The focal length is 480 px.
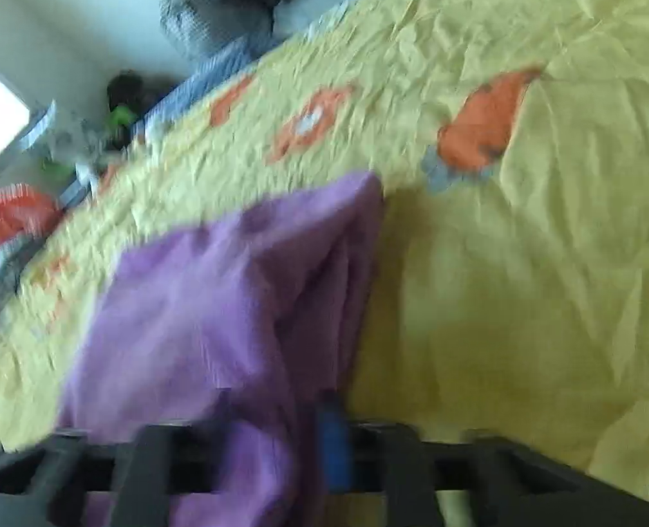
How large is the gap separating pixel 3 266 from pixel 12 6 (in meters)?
2.41

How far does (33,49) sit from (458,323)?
3367mm

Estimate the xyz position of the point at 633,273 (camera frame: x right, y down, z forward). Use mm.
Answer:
(98, 2, 129)

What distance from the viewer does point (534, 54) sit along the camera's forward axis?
9.39 inches

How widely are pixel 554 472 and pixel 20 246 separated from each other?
1.60 m

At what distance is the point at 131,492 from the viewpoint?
6.5 cm

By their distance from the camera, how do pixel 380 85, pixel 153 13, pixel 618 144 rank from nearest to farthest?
pixel 618 144
pixel 380 85
pixel 153 13

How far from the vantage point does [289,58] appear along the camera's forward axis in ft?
2.04

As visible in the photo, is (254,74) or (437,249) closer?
(437,249)

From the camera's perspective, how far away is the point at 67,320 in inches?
20.95

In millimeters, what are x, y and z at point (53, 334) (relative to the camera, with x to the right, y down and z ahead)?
(-342, 87, 536)

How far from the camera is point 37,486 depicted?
6.1 centimetres

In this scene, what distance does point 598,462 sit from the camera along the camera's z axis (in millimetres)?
103

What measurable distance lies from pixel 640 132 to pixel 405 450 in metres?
0.16

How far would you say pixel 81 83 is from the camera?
108.24 inches

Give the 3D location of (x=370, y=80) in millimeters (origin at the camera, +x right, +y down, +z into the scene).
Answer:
(40, -150, 375)

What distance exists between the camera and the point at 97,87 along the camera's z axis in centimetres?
283.2

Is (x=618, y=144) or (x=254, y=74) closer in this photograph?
(x=618, y=144)

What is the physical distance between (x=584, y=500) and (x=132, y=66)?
11.089 feet

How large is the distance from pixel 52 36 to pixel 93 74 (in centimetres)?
42.4

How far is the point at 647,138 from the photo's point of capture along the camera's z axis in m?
0.15

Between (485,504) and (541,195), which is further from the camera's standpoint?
(541,195)

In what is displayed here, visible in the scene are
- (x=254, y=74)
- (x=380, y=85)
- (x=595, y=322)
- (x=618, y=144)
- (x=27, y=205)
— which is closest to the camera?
(x=595, y=322)
